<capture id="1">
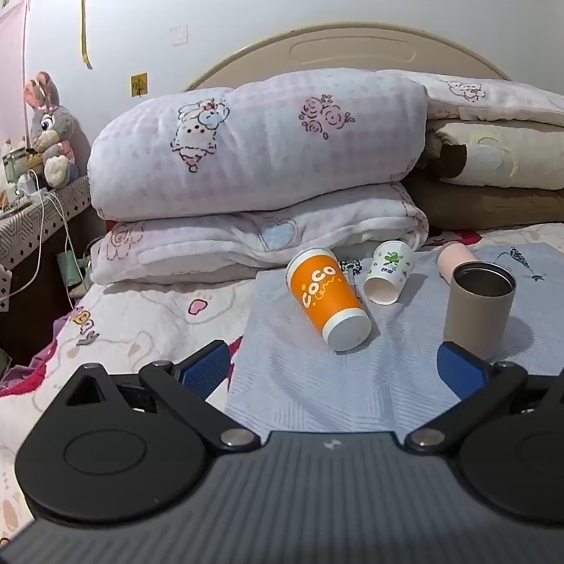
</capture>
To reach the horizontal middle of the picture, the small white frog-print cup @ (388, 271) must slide left.
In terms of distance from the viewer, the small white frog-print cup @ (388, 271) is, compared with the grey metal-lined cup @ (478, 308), farther.
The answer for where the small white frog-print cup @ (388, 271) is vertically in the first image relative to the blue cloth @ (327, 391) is up.
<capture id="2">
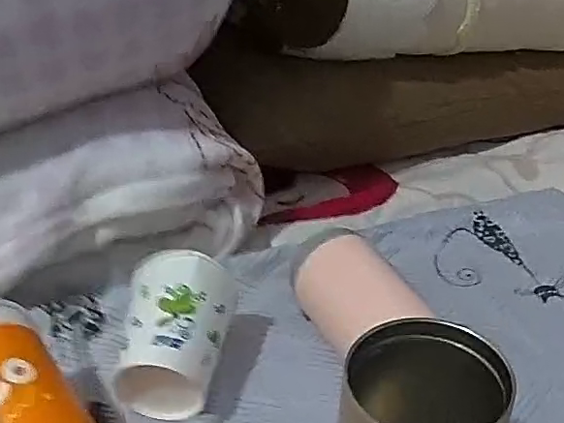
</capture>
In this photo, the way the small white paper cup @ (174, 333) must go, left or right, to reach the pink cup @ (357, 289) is right.
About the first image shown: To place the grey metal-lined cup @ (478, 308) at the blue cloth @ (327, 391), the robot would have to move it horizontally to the left in the image.
